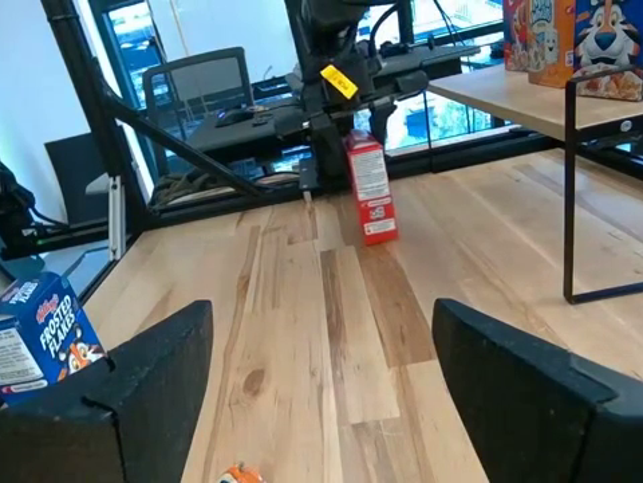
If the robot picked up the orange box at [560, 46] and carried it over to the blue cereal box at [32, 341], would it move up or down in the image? down
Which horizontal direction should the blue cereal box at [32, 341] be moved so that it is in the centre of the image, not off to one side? right
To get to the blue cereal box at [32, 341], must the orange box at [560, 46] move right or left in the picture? left
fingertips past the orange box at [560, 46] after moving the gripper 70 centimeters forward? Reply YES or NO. YES
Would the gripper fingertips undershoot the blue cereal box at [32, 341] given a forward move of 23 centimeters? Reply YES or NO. NO
